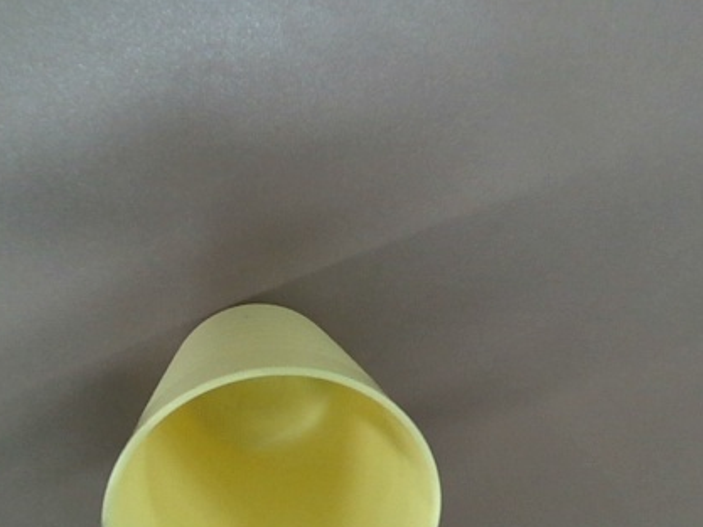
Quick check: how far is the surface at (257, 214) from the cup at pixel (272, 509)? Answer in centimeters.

9

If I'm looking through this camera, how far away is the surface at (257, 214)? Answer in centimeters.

21

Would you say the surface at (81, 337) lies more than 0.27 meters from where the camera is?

No

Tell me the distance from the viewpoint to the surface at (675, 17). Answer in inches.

9

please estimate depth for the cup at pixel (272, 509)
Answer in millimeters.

197

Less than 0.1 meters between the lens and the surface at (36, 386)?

No

